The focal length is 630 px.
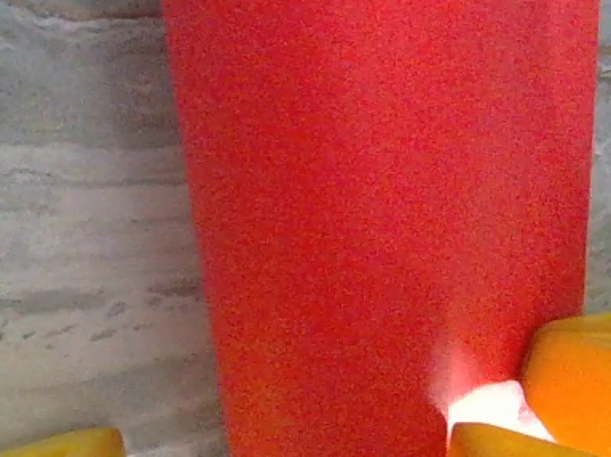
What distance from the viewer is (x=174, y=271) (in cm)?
8.9

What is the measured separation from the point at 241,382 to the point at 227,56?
0.048m

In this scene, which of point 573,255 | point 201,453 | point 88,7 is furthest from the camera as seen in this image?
point 573,255

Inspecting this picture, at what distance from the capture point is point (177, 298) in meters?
0.090

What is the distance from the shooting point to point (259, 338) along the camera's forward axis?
8.9 centimetres

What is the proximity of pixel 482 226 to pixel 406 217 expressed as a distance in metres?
0.018

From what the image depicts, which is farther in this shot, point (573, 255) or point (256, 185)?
point (573, 255)

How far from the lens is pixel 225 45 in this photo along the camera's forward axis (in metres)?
0.074

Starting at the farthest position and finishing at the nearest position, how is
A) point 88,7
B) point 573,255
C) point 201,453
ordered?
point 573,255
point 201,453
point 88,7

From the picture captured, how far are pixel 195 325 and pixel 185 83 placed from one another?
0.036 metres

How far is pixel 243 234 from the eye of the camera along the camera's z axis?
83 millimetres

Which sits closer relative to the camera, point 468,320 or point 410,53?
point 410,53

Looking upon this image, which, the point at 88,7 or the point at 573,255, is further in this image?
the point at 573,255

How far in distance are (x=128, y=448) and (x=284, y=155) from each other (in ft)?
0.166

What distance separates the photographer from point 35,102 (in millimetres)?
74

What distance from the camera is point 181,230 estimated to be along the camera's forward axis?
0.288 ft

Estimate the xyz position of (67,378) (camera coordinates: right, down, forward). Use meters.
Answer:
(-0.033, 0.021, 0.085)

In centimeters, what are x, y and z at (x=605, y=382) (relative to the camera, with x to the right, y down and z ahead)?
(5.2, 2.7, 11.1)

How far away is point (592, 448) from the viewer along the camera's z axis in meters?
0.112

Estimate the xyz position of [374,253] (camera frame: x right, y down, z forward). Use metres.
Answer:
(0.009, 0.004, 0.087)

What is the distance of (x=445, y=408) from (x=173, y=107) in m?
0.065

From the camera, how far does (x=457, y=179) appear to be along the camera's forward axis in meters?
0.092

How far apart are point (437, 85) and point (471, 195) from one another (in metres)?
0.019
